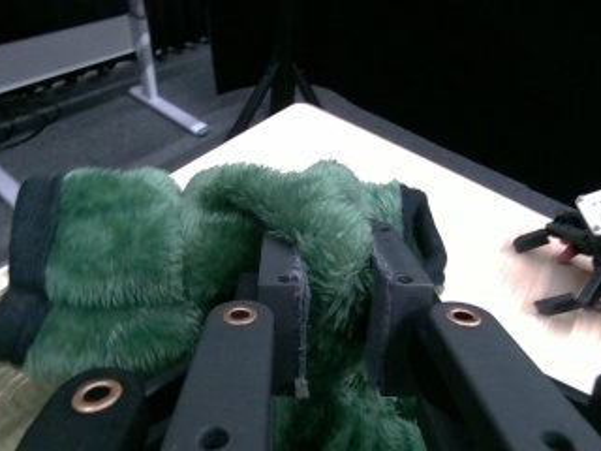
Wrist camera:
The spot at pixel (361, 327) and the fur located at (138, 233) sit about 0.064 m from each other.
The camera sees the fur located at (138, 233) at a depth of 0.110 m.
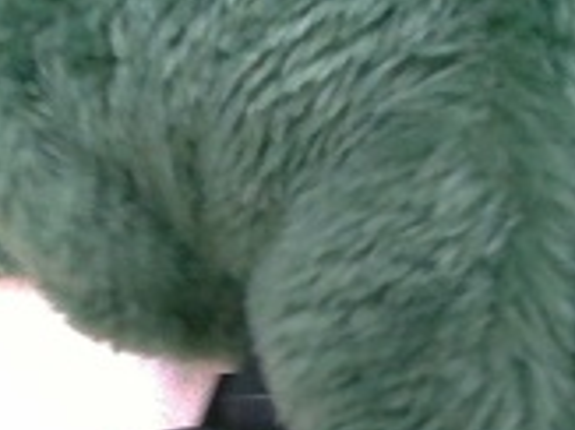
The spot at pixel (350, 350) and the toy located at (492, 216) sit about 0.018 m from each other.
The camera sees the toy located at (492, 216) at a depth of 0.068 m.
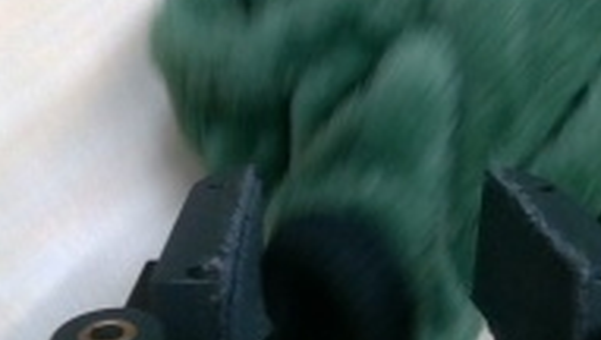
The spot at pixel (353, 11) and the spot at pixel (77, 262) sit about 0.084 m from each other.
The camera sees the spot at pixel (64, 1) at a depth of 0.189 m.
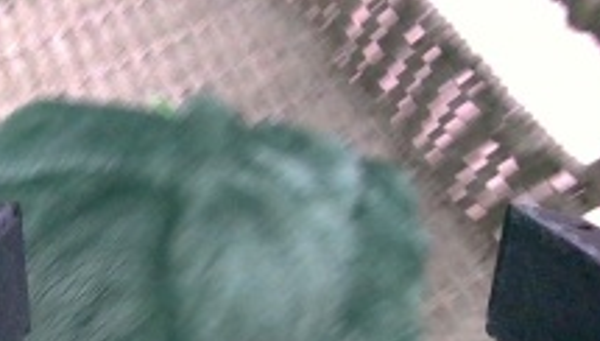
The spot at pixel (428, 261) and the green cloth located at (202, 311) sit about 0.124 m from each other.
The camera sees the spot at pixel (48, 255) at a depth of 0.139 m.
